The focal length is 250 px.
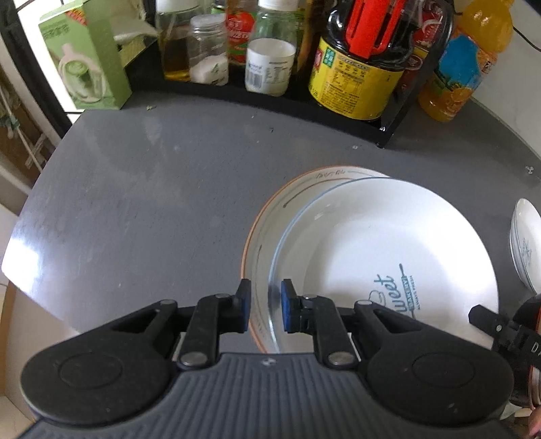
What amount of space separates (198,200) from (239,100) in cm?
13.7

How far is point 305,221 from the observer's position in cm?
17.8

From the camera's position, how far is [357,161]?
0.856 ft

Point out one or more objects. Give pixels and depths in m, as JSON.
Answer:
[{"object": "grey table", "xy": [142, 203], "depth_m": 0.218}, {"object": "orange-rimmed plate", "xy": [270, 209], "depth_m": 0.184}]

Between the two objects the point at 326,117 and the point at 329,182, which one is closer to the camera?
the point at 329,182

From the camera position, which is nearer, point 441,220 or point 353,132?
point 441,220

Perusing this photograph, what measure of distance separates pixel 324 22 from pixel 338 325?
27.0 cm

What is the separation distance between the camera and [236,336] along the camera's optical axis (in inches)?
7.28

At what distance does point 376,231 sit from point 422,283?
0.062 m

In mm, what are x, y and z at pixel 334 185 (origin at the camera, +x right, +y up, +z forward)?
(54, 34, 197)

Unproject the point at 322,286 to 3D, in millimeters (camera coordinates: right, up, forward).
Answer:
(40, -44, 180)

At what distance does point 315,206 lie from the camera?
0.180 meters

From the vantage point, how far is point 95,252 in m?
0.195

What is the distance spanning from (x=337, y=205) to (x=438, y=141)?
25.9 cm

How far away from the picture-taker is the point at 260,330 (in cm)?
14.8

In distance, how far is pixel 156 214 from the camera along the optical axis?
0.215 m

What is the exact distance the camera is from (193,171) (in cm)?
23.5
